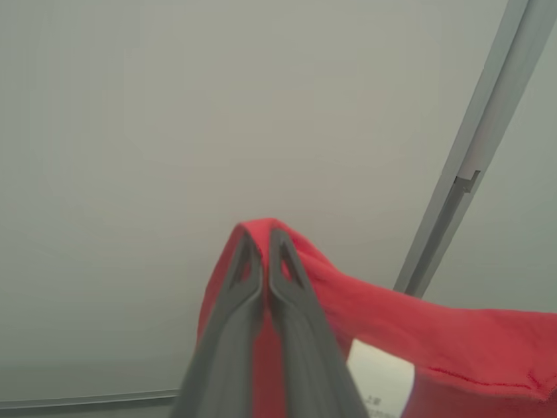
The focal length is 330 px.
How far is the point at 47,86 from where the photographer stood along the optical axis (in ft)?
1.009

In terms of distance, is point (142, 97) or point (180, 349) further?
point (180, 349)

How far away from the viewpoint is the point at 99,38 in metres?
0.300

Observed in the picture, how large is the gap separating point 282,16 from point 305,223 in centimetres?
24.5

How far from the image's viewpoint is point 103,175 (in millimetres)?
357

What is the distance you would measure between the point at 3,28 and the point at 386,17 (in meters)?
0.373

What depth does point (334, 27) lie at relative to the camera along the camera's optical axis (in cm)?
33.9

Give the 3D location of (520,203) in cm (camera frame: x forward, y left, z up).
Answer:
(50.0, -37.7, 0.9)

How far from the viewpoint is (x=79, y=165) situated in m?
0.346

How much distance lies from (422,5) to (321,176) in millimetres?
215

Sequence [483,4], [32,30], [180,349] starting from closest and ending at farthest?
1. [32,30]
2. [483,4]
3. [180,349]

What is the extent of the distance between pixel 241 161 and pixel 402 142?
206 millimetres

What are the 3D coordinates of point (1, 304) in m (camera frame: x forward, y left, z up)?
(0.400, 0.362, -0.125)

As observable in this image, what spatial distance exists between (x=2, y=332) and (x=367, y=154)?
0.547 metres

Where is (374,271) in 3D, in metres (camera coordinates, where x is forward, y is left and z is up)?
(0.509, -0.151, -0.098)

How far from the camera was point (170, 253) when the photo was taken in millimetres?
419

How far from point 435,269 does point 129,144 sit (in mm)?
494

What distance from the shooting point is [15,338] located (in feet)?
1.398

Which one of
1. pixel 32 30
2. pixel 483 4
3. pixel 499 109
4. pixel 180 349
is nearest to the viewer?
pixel 32 30

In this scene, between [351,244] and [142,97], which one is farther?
[351,244]

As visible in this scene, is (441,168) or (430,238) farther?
(430,238)

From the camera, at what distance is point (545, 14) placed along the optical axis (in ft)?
1.246

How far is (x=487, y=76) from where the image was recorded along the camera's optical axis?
15.77 inches
